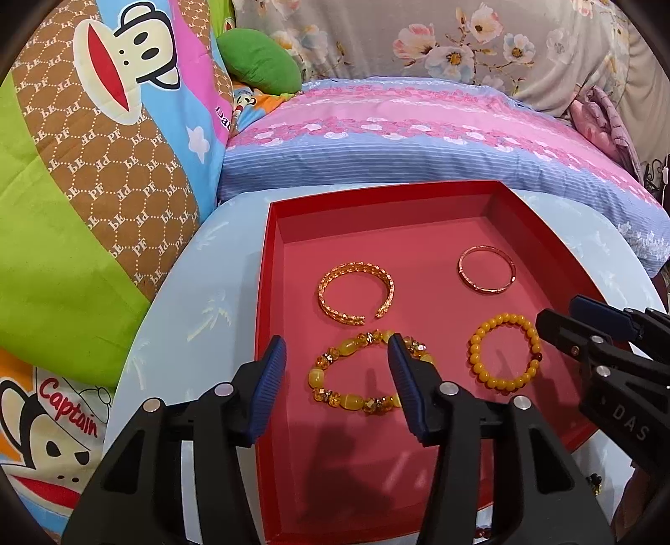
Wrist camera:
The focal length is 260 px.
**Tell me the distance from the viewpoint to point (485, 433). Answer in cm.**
6.1 cm.

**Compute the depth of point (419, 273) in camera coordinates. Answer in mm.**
210 mm.

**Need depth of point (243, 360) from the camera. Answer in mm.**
171 mm.

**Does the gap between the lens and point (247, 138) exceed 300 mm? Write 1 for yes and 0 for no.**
1

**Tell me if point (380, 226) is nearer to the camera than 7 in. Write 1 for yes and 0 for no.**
0

